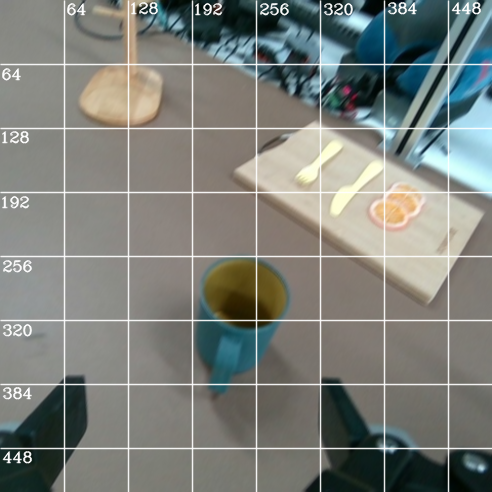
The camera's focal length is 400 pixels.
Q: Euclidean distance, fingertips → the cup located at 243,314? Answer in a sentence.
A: The distance from the fingertips to the cup located at 243,314 is 27.5 cm.
